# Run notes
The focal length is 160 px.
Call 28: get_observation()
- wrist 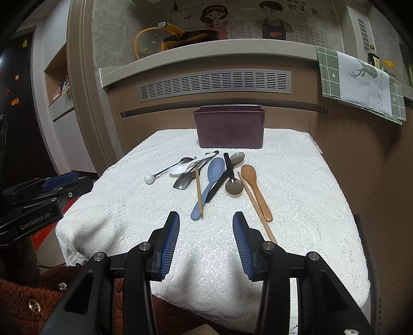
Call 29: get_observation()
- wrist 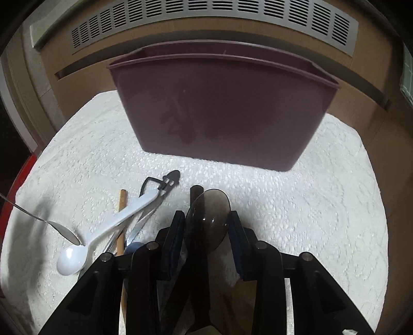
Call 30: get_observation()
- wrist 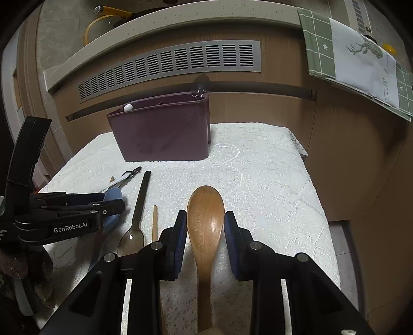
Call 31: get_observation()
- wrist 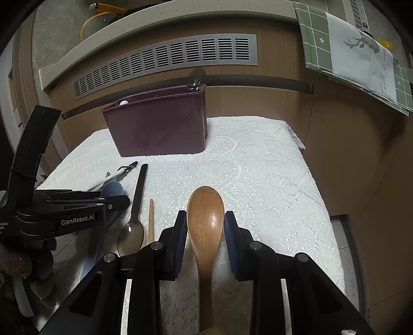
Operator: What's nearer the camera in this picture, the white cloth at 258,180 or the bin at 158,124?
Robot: The white cloth
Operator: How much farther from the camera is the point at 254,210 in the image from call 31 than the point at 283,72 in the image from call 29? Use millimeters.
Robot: 96 millimetres
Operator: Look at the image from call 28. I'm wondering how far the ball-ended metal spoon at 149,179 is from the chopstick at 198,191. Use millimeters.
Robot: 116 millimetres
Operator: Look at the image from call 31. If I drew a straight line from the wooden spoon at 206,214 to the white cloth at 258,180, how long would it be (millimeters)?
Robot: 116 millimetres
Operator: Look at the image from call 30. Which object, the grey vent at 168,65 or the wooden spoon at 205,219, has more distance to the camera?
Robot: The grey vent
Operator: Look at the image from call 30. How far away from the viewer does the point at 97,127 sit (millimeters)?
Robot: 454 millimetres
